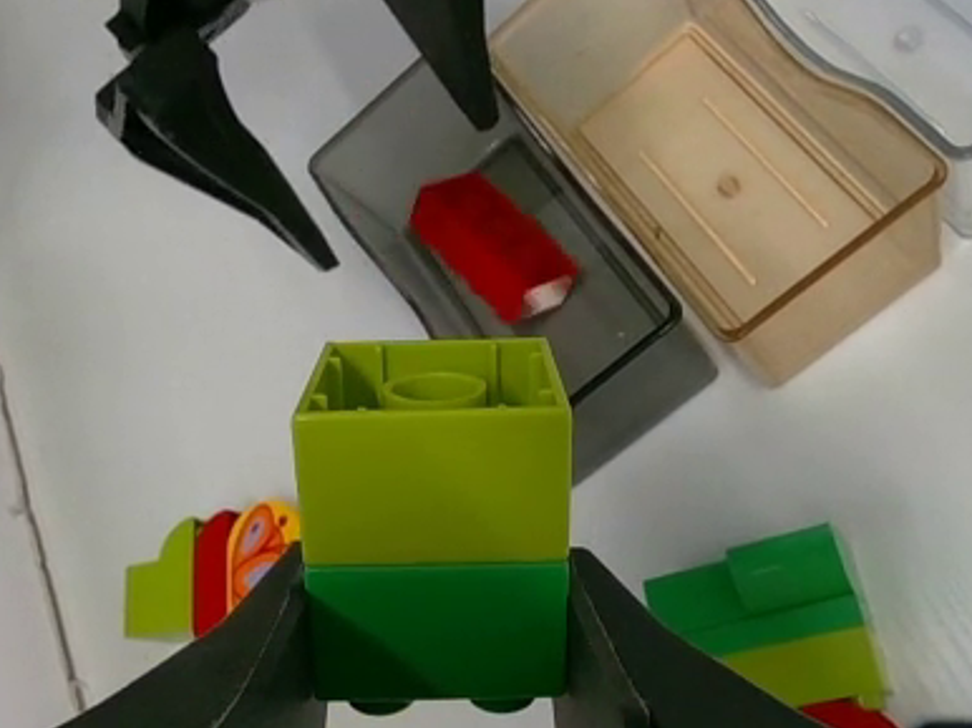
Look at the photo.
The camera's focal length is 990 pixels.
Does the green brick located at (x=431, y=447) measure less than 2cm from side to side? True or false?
False.
